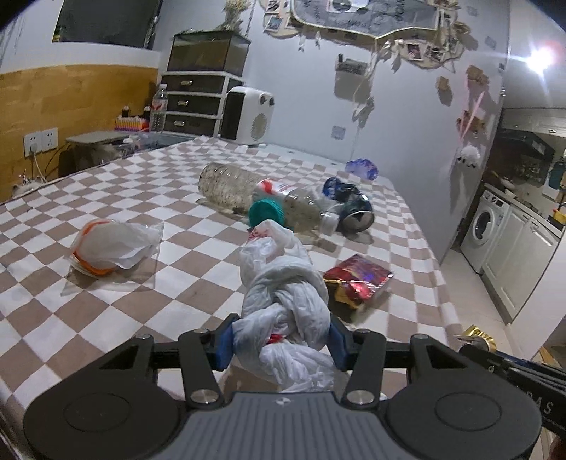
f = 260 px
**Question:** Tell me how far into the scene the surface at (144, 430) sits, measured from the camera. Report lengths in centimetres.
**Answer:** Approximately 4.3 centimetres.

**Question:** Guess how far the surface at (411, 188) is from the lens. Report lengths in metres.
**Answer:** Approximately 1.041 metres.

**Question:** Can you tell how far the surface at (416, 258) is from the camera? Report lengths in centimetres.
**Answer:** Approximately 40.8 centimetres.

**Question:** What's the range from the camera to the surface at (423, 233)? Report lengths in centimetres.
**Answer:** Approximately 111.1 centimetres.

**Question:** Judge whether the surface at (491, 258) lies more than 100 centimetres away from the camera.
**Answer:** Yes.

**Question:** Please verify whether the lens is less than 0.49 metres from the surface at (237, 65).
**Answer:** No.

